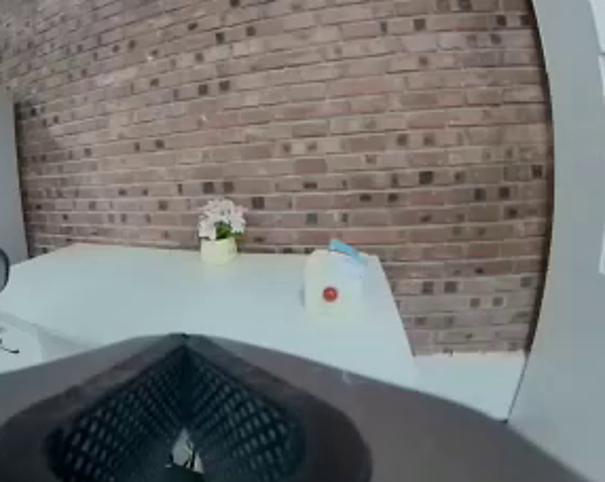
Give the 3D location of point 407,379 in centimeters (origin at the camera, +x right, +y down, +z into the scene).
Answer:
(16.0, 20.4, 48.8)

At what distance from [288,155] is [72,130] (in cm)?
91.6

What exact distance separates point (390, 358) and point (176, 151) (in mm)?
908

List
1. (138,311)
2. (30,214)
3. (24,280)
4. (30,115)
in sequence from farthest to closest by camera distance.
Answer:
(30,214), (30,115), (24,280), (138,311)

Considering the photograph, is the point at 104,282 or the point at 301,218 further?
the point at 301,218

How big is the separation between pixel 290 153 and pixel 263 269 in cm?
37.5

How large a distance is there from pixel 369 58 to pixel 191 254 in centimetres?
86.0

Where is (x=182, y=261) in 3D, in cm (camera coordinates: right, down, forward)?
(-37.9, 7.4, 99.3)

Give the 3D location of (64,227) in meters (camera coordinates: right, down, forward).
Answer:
(-1.043, -0.026, 1.159)

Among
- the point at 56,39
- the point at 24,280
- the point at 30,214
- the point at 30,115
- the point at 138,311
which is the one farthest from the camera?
the point at 30,214

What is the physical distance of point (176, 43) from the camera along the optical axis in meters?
0.917

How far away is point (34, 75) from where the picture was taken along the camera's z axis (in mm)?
967

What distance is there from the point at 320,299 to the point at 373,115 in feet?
1.960

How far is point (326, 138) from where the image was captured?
3.232 feet

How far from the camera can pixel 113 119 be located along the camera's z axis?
1008mm

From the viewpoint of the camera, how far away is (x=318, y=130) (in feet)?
3.214

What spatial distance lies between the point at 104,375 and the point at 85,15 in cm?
149.0

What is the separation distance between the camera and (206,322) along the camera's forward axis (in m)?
0.644

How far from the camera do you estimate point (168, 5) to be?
87.5 centimetres

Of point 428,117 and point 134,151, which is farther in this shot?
point 134,151

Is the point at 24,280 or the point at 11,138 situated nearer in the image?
the point at 24,280

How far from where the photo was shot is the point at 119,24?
897mm

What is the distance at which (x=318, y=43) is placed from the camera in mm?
902
